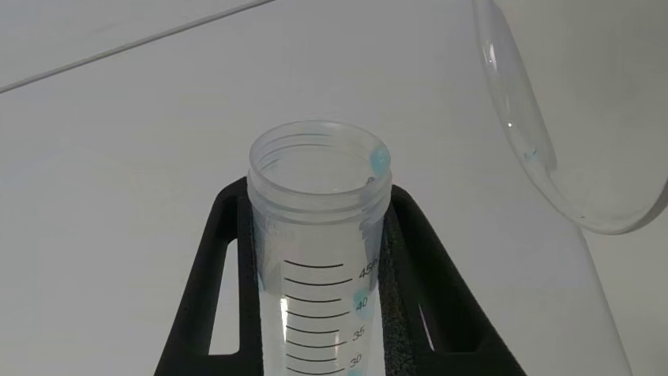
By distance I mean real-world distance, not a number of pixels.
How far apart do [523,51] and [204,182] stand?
25.2cm

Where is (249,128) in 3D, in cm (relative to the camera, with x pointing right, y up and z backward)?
(-6.6, 4.5, -38.6)

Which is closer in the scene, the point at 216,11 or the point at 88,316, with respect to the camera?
the point at 88,316

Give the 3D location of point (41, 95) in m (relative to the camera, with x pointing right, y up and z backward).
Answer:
(-0.237, 0.075, -0.391)

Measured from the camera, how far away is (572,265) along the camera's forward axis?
369 mm

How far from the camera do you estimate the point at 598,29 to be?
0.310 metres

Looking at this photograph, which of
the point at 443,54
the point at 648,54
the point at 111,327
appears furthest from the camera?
the point at 443,54

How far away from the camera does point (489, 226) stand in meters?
0.373

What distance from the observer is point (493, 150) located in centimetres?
38.2

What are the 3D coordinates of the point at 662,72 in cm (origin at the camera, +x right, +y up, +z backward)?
(15.7, 5.5, -26.7)

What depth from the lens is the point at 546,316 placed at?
0.364m

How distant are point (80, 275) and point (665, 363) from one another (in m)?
0.400

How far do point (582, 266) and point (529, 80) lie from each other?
13.6 centimetres

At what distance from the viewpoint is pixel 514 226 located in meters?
0.373

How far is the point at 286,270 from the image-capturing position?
0.115 metres

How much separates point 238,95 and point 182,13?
83 mm

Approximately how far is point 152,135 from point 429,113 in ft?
0.689

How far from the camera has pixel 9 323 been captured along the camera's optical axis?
361 mm

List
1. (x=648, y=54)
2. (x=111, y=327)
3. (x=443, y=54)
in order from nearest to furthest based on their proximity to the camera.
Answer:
(x=648, y=54) → (x=111, y=327) → (x=443, y=54)

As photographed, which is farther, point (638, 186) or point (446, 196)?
point (446, 196)

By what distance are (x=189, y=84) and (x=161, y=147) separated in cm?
5.3

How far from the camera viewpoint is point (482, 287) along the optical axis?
0.367 m
